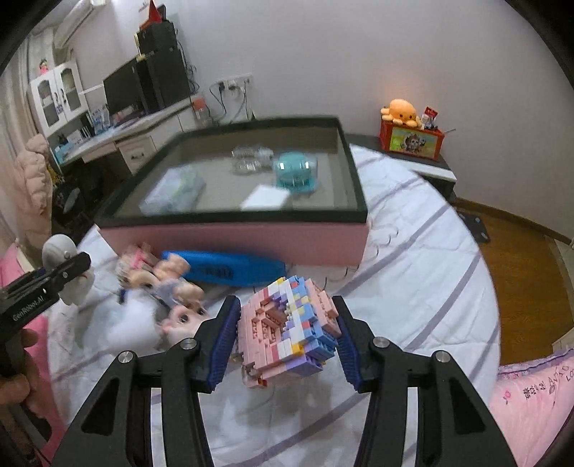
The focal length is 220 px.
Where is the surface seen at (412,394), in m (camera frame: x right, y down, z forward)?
(0.086, 0.097, 0.104)

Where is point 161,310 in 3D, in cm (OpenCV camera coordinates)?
(-8.4, 4.4, 13.3)

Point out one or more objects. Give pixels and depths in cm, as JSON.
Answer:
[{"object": "box", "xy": [233, 237], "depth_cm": 17.1}, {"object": "brick model", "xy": [289, 323], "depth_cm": 8.9}]

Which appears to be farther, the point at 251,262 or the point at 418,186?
the point at 418,186

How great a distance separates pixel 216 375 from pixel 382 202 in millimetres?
231

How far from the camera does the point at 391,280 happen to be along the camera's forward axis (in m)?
0.17

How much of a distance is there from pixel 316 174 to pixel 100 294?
294 millimetres

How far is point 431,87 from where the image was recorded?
75.4 centimetres

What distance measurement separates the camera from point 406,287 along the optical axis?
159 millimetres

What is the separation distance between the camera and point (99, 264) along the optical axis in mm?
214

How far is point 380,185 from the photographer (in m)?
0.25

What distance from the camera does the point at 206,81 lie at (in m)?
1.04

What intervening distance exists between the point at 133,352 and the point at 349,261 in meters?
0.16

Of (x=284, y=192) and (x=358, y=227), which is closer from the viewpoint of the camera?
(x=358, y=227)

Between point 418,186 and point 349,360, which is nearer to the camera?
point 349,360

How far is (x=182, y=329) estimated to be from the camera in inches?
4.92

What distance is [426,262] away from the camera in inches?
6.75

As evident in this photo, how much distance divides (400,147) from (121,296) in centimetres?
118.7
